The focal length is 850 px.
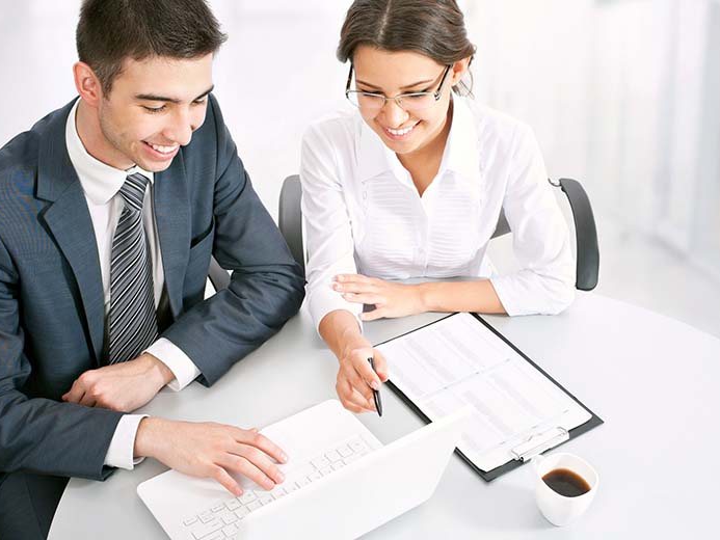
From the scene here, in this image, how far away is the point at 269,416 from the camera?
142 cm

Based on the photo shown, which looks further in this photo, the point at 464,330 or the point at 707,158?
the point at 707,158

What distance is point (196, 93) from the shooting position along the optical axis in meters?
1.39

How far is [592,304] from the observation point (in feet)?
5.57

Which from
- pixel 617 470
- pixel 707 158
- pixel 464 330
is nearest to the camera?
pixel 617 470

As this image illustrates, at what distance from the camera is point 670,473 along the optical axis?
1304mm

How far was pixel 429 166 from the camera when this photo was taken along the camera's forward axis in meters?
1.80

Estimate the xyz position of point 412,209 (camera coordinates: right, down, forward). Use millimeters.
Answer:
(112, -129, 1803)

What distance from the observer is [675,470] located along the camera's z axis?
1308mm

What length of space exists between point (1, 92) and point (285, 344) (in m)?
2.37

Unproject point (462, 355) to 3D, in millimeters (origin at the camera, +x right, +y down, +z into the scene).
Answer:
(187, 156, 1552)

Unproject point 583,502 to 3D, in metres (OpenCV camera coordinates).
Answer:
(0.31, 0.33, 1.20)

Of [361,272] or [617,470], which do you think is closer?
[617,470]

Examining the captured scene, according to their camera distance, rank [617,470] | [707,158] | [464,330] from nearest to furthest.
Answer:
[617,470] < [464,330] < [707,158]

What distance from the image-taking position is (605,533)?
121cm

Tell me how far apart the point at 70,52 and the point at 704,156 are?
255cm

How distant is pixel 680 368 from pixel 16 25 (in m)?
3.04

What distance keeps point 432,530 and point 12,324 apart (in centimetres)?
77

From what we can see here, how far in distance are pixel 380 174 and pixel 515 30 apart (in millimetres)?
2136

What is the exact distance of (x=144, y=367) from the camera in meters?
1.49

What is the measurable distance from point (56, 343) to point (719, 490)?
1116mm

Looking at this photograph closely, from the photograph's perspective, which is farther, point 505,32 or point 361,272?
point 505,32

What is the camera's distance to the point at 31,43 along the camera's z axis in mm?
3502
